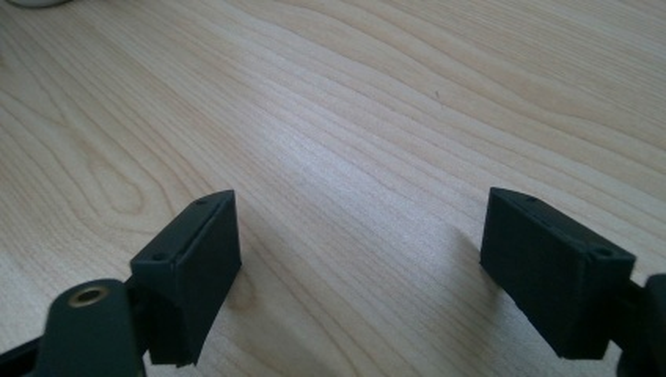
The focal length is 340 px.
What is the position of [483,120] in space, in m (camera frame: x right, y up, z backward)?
(0.057, 0.026, -0.129)

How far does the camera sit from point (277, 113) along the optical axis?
0.131 metres

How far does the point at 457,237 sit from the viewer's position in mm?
107

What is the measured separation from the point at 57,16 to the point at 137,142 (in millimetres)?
94

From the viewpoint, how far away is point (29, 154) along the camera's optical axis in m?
0.123

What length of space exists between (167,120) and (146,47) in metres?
0.045

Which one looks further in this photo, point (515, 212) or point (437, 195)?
point (437, 195)

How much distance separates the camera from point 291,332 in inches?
3.70

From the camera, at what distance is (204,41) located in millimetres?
152

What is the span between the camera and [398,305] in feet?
0.318

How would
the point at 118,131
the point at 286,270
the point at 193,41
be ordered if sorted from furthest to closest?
the point at 193,41 > the point at 118,131 > the point at 286,270

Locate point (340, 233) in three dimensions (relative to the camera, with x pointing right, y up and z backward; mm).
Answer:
(2, -14, -108)

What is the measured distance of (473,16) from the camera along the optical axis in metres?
0.160

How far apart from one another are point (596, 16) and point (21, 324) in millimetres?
251

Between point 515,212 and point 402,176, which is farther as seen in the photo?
point 402,176

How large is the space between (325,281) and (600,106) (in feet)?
0.415

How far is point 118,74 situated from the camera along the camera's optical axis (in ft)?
0.467

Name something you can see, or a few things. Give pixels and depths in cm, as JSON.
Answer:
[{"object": "light wooden table", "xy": [354, 101], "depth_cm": 13.4}]
